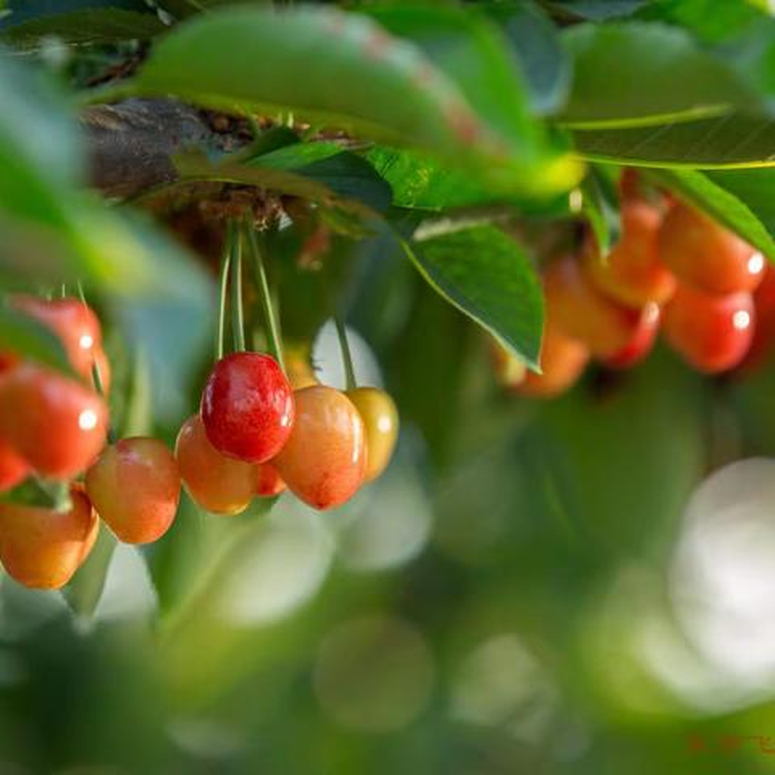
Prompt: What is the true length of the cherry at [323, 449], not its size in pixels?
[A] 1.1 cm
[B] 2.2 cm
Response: B

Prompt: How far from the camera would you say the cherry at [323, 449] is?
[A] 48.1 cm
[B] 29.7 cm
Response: A

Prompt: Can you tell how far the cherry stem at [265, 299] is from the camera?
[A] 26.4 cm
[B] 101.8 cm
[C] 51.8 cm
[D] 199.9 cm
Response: C

